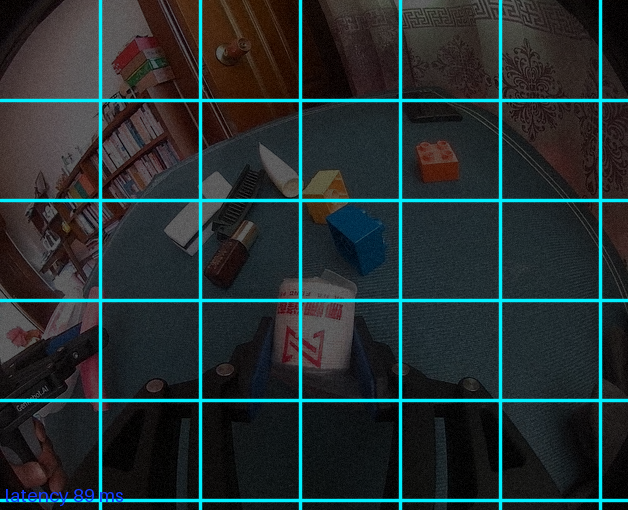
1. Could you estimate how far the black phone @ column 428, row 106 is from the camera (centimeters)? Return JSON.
{"answer_cm": 27.0}
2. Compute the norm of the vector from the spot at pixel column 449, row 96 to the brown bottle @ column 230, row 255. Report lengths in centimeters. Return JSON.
{"answer_cm": 44.5}
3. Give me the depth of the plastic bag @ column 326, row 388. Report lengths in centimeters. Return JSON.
{"answer_cm": 8.9}
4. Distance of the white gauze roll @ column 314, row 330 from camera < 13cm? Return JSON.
{"answer": true}
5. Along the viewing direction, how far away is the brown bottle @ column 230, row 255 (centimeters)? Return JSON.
{"answer_cm": 17.2}
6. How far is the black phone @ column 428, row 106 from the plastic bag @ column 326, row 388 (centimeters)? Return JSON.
{"answer_cm": 37.4}
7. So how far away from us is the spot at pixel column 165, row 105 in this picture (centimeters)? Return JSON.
{"answer_cm": 79.6}
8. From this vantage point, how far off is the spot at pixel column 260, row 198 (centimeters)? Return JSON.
{"answer_cm": 24.2}
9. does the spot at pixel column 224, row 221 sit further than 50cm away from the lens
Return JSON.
{"answer": false}
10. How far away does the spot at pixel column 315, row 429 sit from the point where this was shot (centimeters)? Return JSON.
{"answer_cm": 9.5}
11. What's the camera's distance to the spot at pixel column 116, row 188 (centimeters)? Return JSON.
{"answer_cm": 112.9}
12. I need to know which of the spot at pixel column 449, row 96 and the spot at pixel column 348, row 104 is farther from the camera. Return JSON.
{"answer": "spot at pixel column 348, row 104"}
